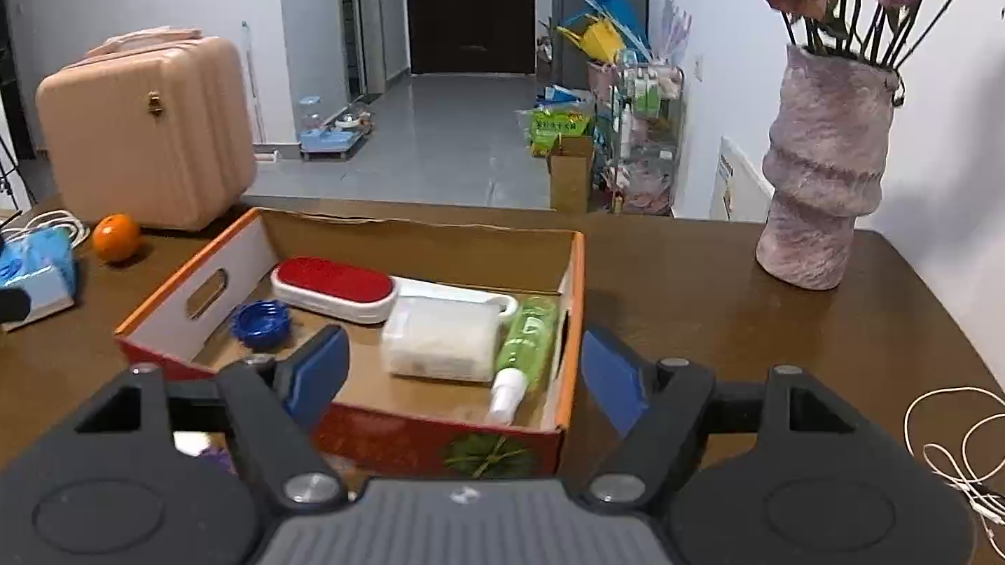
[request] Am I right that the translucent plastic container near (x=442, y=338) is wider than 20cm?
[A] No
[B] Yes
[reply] A
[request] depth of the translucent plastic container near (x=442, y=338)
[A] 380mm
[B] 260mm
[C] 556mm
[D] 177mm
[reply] A
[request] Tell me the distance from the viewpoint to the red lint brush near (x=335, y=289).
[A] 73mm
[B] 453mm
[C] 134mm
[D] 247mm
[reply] B
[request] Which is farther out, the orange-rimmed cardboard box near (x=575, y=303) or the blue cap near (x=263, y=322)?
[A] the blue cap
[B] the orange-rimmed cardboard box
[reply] A
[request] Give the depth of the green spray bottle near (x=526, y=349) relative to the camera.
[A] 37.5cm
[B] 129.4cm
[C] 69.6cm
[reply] A
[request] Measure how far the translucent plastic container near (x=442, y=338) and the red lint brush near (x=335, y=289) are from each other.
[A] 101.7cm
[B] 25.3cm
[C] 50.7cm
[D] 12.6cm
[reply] D
